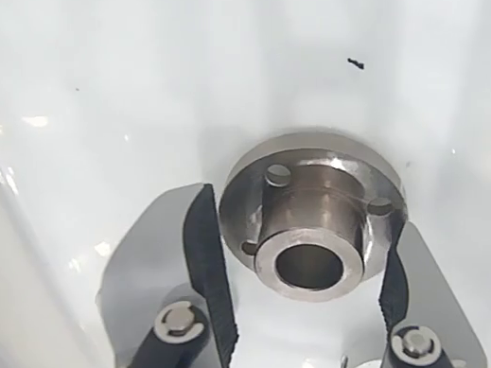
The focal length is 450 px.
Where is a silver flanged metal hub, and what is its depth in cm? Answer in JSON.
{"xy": [306, 221], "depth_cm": 11.5}
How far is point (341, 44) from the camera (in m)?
0.107
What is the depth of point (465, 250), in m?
0.147
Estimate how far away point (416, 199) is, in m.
0.135
